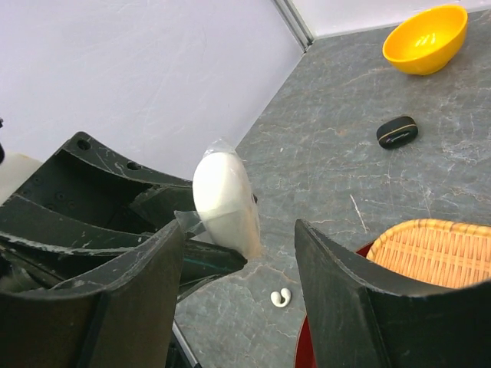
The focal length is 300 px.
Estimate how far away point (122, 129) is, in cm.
64.7
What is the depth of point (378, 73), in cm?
54.5
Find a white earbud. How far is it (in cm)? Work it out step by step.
Position in the image: (285, 295)
Edges: (271, 302), (291, 294)
Apparent size = √((291 − 271)² + (302 − 294)²) = 22 px
Actual size ≈ 2.9 cm
Distance = focal length × actual size / apparent size = 300 × 2.9 / 22 = 39.5 cm
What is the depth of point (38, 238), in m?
0.142
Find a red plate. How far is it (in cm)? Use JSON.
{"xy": [304, 353], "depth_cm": 33.8}
